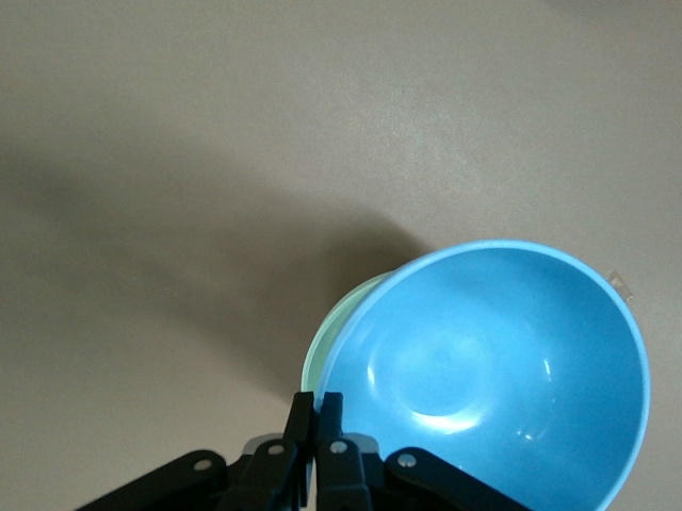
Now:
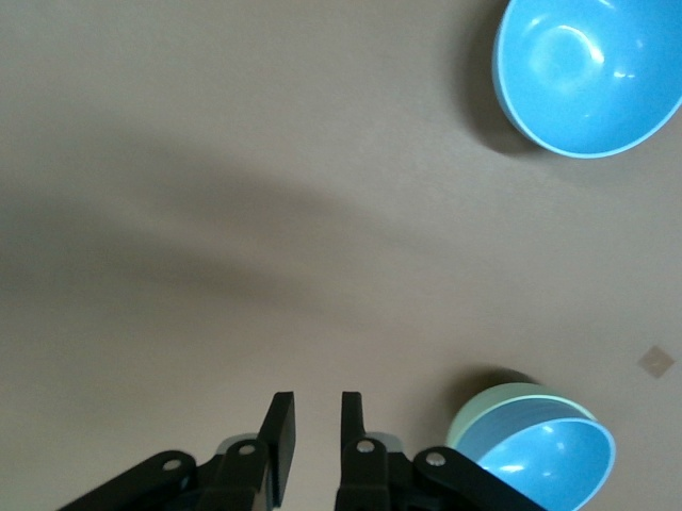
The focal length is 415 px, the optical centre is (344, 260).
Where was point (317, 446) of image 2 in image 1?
[135, 335]
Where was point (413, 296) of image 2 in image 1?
[309, 123]
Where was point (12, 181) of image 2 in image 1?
out of view
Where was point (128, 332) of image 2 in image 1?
out of view
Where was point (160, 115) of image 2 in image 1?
out of view
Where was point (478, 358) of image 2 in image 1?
[388, 240]
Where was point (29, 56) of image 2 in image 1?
out of view
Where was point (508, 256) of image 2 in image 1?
[451, 93]
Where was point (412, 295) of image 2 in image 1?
[308, 121]
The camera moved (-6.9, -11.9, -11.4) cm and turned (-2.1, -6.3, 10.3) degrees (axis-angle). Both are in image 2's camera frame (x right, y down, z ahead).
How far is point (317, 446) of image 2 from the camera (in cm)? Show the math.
In image 1: (135, 335)
Lens distortion: small
Corrected for the turn = (135, 335) rotated by (2.1, 6.3, -10.3) degrees = (205, 347)
Shift in x = 205 - 317 = -112 px
Pixels from centre = 205 - 344 = -139 px
Depth = (focal length * move right - pixels from centre * move ahead) / shift = (415 * (-6.9) - (-139) * (-11.4)) / (-112) = (-2863.5 - 1584.6) / (-112) = -4448.1 / (-112) = 39.7 cm
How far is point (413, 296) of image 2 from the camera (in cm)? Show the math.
In image 1: (309, 123)
Lens distortion: small
Corrected for the turn = (309, 123) rotated by (2.1, 6.3, -10.3) degrees = (329, 111)
Shift in y = 111 - 296 = -185 px
Pixels from centre = 111 - 260 = -149 px
Depth = (focal length * move down - pixels from centre * move ahead) / shift = (415 * (-11.9) - (-149) * (-11.4)) / (-185) = (-4938.5 - 1698.6) / (-185) = -6637.1 / (-185) = 35.9 cm
